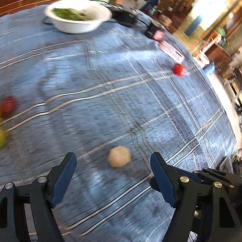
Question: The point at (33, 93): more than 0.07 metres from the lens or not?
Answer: Yes.

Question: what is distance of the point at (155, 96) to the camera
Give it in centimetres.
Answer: Roughly 22.5 centimetres.

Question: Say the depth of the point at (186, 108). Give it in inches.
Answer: I'd estimate 9.8 inches.

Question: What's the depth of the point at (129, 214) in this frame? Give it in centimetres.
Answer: The depth is 13.2 centimetres.

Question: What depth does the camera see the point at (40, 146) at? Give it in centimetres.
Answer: Close to 12.7 centimetres.

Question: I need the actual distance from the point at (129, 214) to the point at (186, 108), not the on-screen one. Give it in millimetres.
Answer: ~230 millimetres

